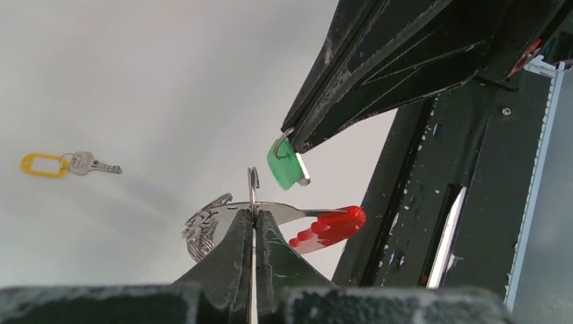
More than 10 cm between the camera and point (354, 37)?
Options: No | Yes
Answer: Yes
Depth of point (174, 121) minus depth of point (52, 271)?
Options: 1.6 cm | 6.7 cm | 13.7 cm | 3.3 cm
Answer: 6.7 cm
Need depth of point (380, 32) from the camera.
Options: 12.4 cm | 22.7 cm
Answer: 12.4 cm
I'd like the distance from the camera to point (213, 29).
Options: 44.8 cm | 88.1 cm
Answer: 44.8 cm
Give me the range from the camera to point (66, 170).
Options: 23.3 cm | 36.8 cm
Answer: 36.8 cm
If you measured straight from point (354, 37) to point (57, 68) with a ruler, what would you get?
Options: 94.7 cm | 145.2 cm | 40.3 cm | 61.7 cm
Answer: 40.3 cm
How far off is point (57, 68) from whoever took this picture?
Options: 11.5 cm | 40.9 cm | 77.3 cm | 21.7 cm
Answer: 40.9 cm
